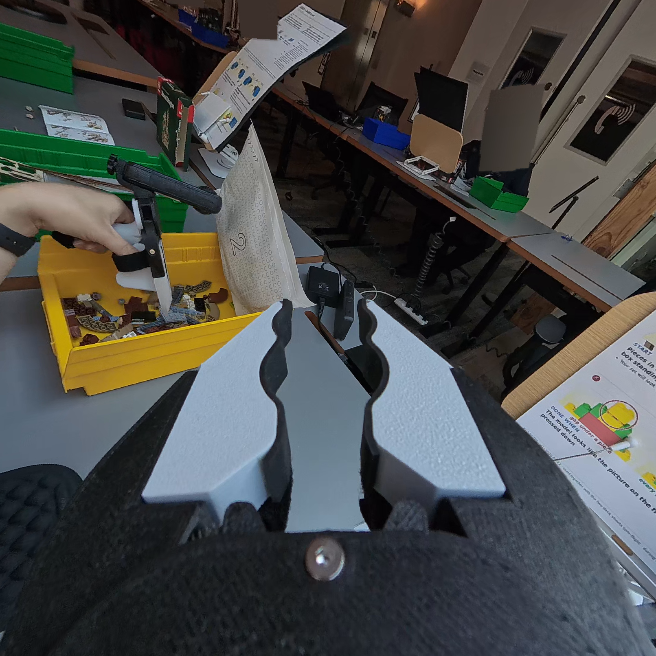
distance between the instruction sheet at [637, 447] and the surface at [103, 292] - 712 mm
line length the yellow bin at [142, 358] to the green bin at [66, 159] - 527 mm
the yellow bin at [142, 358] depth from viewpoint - 401 mm
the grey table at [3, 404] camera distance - 367 mm
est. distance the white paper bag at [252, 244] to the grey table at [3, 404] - 348 mm
